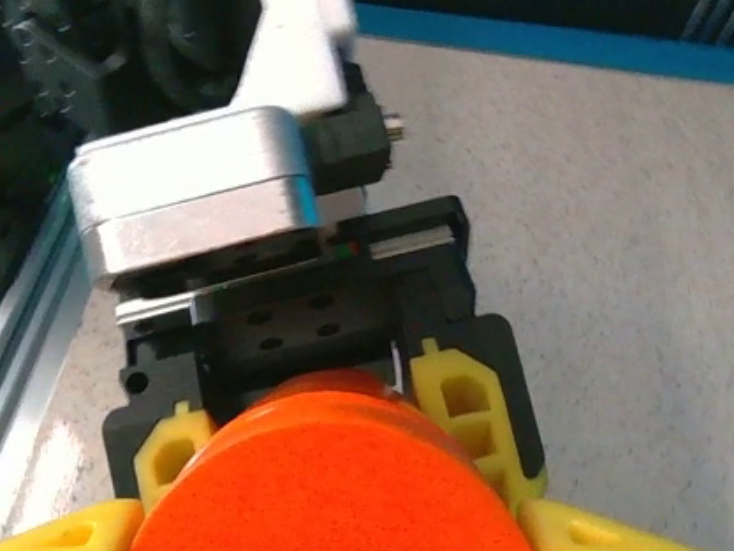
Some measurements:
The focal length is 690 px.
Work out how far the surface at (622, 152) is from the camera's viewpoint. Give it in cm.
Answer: 59.2
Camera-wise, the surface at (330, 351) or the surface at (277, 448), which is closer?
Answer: surface at (277, 448)
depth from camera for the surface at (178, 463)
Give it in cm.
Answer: 16.2
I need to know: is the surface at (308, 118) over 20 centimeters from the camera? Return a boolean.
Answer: False
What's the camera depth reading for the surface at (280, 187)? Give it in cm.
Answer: 11.5
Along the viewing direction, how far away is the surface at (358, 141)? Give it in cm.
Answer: 12.6
